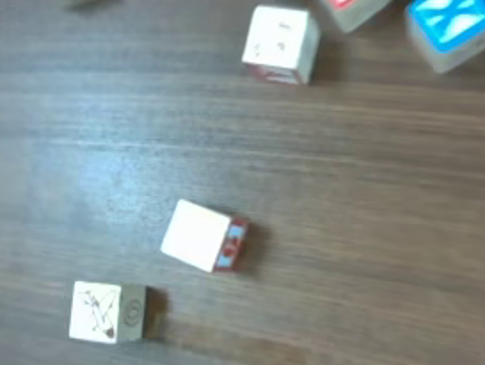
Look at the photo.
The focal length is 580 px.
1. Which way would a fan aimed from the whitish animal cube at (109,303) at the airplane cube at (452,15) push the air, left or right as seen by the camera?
Right.
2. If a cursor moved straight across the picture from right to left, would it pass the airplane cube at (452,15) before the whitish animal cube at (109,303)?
Yes.
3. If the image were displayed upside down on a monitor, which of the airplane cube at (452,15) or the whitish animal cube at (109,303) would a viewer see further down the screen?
The airplane cube.
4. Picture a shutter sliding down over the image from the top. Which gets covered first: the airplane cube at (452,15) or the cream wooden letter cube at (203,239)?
The airplane cube.
